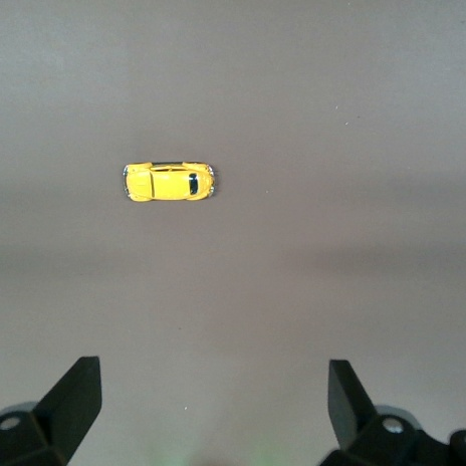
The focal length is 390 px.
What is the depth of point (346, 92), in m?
0.460
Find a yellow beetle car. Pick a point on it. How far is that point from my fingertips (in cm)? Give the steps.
Where the fingertips would meet: pixel (218, 368), depth ≈ 16.4 cm
Yellow beetle car: pixel (162, 180), depth ≈ 46.0 cm
Forward = object depth - fingertip depth = 46.0 - 16.4 = 29.6 cm
Right of the fingertips ≈ -8.5 cm
Down from the fingertips ≈ -11.4 cm
Straight-line distance = √(forward² + right² + down²) = √(29.6² + (-8.5)² + (-11.4)²) = 32.8 cm
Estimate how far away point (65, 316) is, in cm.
55.1
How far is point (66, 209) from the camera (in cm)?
50.6
